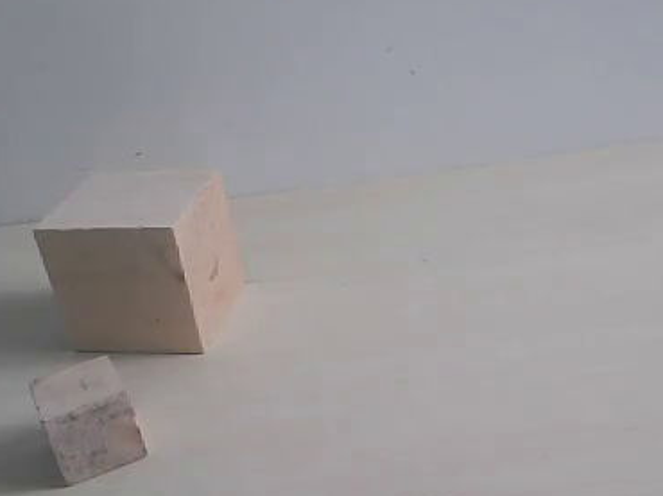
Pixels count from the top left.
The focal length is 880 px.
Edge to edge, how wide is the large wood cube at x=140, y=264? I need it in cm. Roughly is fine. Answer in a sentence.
To grasp the large wood cube at x=140, y=264, the gripper must open about 11 cm.
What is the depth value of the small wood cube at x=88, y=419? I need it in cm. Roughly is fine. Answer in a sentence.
The distance from the camera to the small wood cube at x=88, y=419 is 39 cm.
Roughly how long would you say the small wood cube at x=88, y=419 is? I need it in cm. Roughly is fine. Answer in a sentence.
Physically, the small wood cube at x=88, y=419 is about 5 cm in length.
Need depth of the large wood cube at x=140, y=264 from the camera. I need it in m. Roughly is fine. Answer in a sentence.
From the viewpoint of this photo, the large wood cube at x=140, y=264 is 0.46 m away.
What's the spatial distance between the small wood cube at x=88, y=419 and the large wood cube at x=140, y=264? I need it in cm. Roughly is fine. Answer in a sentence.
The real-world distance between the small wood cube at x=88, y=419 and the large wood cube at x=140, y=264 is approximately 10 cm.
